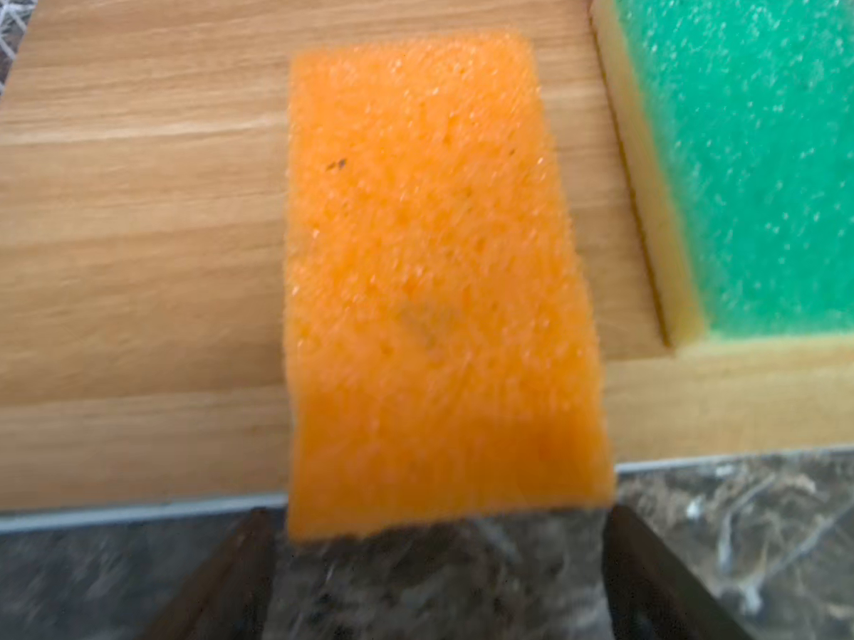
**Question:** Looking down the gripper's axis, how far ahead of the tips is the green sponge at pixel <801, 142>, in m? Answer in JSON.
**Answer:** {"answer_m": 0.060}

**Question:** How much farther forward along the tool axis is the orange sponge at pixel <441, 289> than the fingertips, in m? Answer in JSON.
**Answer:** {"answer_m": 0.034}

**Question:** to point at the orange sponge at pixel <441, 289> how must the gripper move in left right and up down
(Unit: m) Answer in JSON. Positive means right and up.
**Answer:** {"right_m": 0.003, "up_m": 0.033}

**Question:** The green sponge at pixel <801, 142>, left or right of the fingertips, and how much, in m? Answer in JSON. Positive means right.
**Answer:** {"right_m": 0.096}

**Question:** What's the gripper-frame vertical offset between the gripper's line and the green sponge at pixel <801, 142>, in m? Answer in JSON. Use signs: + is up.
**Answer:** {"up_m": 0.057}

